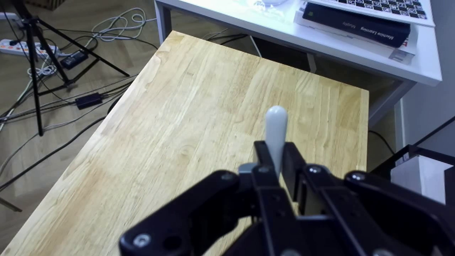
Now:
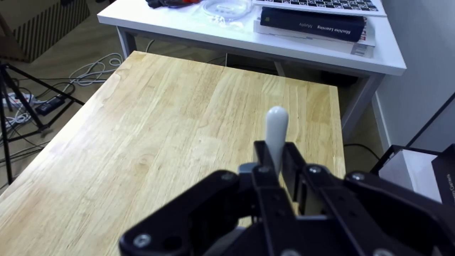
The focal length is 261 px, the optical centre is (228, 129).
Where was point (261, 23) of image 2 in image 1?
[304, 16]
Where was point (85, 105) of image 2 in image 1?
[129, 89]
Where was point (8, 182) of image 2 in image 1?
[38, 133]
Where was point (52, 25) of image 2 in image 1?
out of view
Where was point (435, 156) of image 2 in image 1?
[449, 166]
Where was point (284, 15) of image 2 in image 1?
[329, 12]
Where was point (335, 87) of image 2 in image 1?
[367, 91]
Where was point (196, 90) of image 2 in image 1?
[232, 82]
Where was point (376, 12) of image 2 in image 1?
[425, 20]
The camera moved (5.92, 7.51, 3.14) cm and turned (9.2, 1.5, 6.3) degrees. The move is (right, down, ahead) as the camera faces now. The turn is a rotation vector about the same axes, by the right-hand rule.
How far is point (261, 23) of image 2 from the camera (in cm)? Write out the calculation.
In image 1: (304, 16)
Lens distortion: small
Corrected for the turn = (304, 16) rotated by (-9.2, -1.5, -6.3) degrees = (283, 57)
Disparity in y = 57 - 23 = 34 px
Pixels from centre = 57 - 129 = -72 px
Depth = (focal length × move down - pixels from centre × move ahead) / disparity = (261 × 7.51 - (-72) × 3.14) / 34 = (1960.11 - (-226.08)) / 34 = 2186.19 / 34 = 64.3 cm
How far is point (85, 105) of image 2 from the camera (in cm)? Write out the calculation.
In image 1: (129, 89)
Lens distortion: small
Corrected for the turn = (129, 89) rotated by (-9.2, -1.5, -6.3) degrees = (120, 142)
Disparity in y = 142 - 105 = 37 px
Pixels from centre = 142 - 129 = 13 px
Depth = (focal length × move down - pixels from centre × move ahead) / disparity = (261 × 7.51 - 13 × 3.14) / 37 = (1960.11 - 40.82) / 37 = 1919.29 / 37 = 51.9 cm
